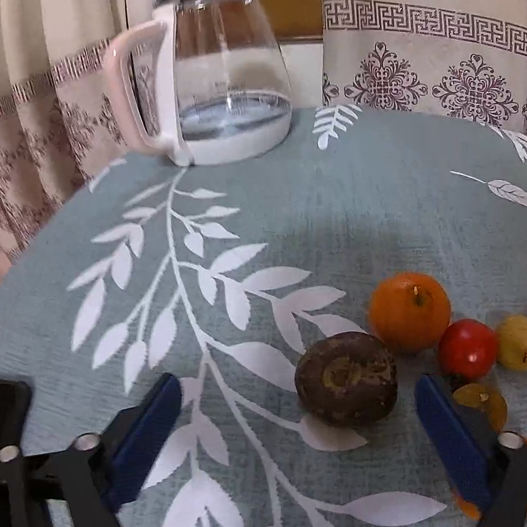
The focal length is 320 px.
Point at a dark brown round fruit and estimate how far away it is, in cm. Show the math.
Location: (346, 379)
Endpoints: (295, 388), (396, 372)
Apparent size = √((396 − 295)² + (388 − 372)²) = 102 px
Actual size ≈ 4.1 cm
Depth = focal length × actual size ÷ apparent size = 320 × 4.1 ÷ 102 = 12.9 cm
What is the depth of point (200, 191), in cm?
25.0
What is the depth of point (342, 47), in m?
0.333
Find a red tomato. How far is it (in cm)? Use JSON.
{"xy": [467, 348], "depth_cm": 12.3}
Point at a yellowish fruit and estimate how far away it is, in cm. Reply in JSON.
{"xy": [518, 342], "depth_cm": 12.4}
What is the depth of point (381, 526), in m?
0.094
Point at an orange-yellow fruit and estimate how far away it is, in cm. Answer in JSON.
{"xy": [484, 401], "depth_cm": 10.5}
